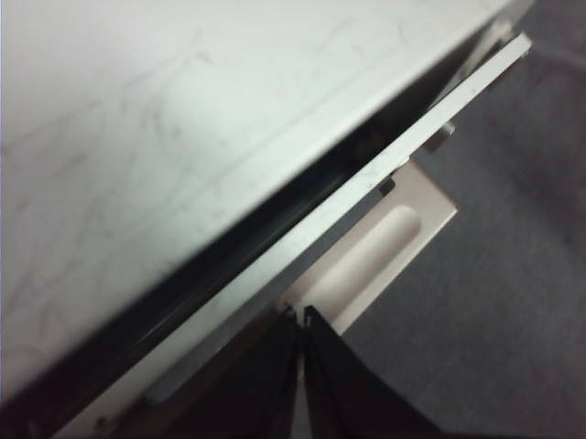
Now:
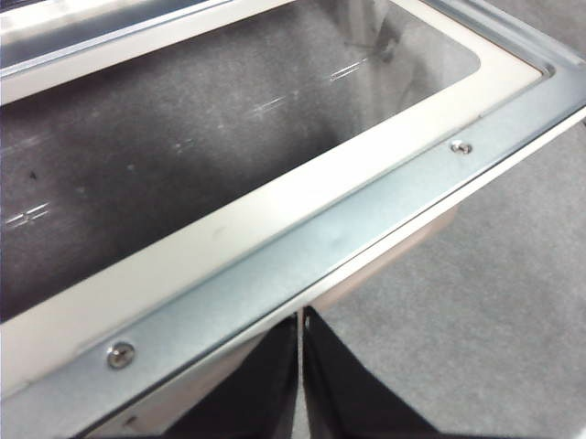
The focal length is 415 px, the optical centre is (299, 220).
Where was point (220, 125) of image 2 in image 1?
hidden
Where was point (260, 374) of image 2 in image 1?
on the gripper
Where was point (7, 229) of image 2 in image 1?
out of view
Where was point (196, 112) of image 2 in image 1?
hidden
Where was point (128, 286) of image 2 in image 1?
out of view
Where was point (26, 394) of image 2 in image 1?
out of view
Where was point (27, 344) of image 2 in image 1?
out of view
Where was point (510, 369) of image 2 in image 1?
out of view
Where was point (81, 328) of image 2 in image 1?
out of view
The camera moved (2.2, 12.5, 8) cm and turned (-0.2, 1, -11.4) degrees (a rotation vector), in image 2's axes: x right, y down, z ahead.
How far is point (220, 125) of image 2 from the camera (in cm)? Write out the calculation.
Same point in image 1: hidden, so can't triangulate
Estimated depth ≈ 18.5 cm
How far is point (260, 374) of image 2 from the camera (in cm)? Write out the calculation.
Same point in image 1: it moves with the camera, so can't triangulate
Estimated depth ≈ 8.4 cm
